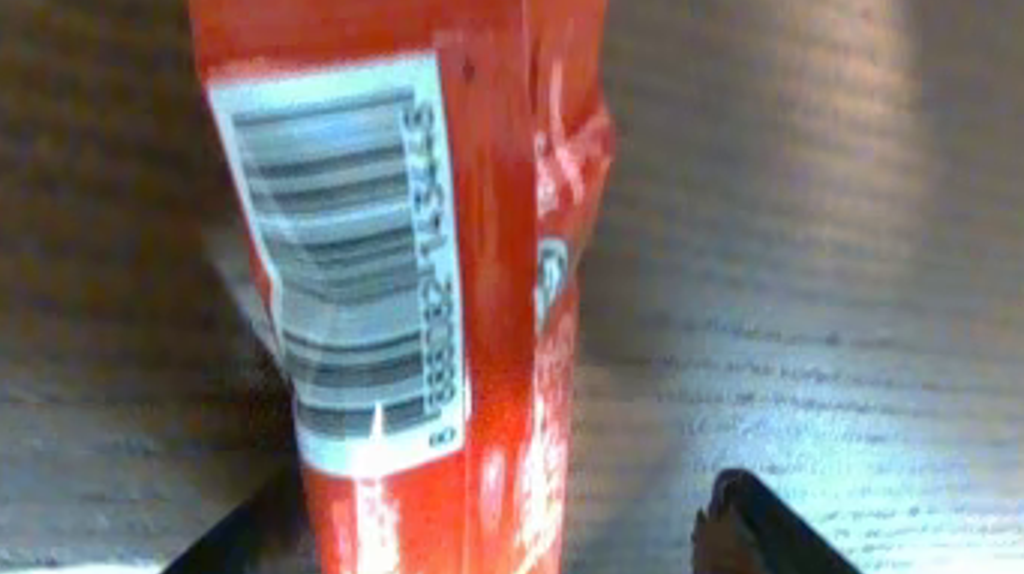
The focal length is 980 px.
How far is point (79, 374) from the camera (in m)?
0.080
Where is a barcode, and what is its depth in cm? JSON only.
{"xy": [331, 133], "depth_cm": 6.7}
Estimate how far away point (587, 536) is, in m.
0.118
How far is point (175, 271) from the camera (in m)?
0.080
